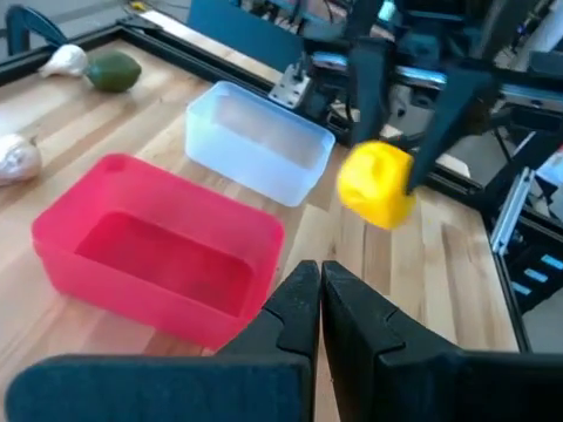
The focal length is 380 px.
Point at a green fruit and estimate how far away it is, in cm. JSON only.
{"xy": [114, 69], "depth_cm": 52.0}
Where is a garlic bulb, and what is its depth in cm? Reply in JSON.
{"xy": [12, 162], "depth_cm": 35.4}
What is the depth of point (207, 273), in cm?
38.3
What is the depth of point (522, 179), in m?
0.63
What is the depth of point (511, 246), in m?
0.71
